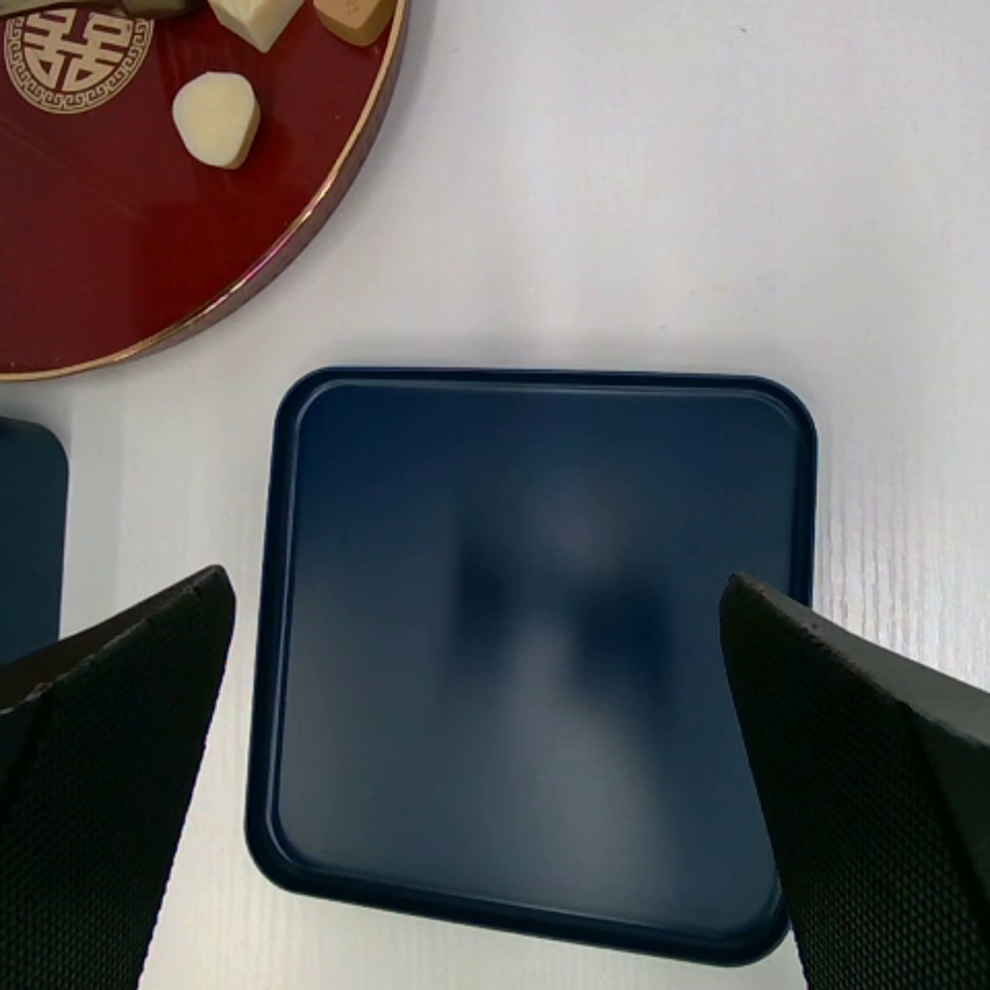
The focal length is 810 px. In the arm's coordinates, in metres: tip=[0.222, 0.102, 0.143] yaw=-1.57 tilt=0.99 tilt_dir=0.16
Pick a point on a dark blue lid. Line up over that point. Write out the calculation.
Dark blue lid: at (496, 741)
Spot straight below the gripper: (569, 585)
Gap right in the picture ≈ -0.025 m
Gap up in the picture ≈ -0.053 m
Picture right, in the arm's axes = (cos(yaw), sin(yaw)) = (cos(-1.57), sin(-1.57)) = (0.001, -1.000)
Picture up, in the arm's axes = (-sin(yaw), cos(yaw)) = (1.000, 0.001)
Move = gap right × picture right + gap up × picture up = -0.025 × (0.001, -1.000) + (-0.053) × (1.000, 0.001) = (-0.053, 0.025) m
New position = tip + move = (0.222, 0.102) + (-0.053, 0.025) = (0.169, 0.127) m
Length of the move = √((-0.053)² + 0.025²) = 0.059 m
Lined up to begin with (within 0.02 m)? 0.059 ≥ 0.02, so no
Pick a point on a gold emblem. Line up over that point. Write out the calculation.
Gold emblem: at (69, 60)
Spot straight below the gripper: (569, 585)
Gap right in the picture ≈ -0.203 m
Gap up in the picture ≈ 0.212 m
Picture right, in the arm's axes = (cos(yaw), sin(yaw)) = (cos(-1.57), sin(-1.57)) = (0.001, -1.000)
Picture up, in the arm's axes = (-sin(yaw), cos(yaw)) = (1.000, 0.001)
Move = gap right × picture right + gap up × picture up = -0.203 × (0.001, -1.000) + 0.212 × (1.000, 0.001) = (0.212, 0.203) m
New position = tip + move = (0.222, 0.102) + (0.212, 0.203) = (0.434, 0.305) m
Length of the move = √(0.212² + 0.203²) = 0.294 m
Lined up to begin with (within 0.02 m)? 0.294 ≥ 0.02, so no
